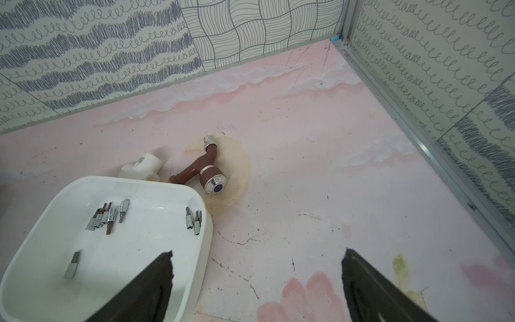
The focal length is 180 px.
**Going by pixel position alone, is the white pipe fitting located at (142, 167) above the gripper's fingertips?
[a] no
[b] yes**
b

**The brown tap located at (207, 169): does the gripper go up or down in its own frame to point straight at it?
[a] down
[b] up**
a

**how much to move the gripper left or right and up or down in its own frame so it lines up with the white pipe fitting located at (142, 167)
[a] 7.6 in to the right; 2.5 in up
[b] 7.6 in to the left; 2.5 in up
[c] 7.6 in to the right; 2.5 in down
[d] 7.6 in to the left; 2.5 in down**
d

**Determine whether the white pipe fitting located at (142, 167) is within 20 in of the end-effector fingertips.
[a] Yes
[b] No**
a

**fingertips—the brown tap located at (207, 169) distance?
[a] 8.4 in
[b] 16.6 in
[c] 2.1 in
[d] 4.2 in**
a

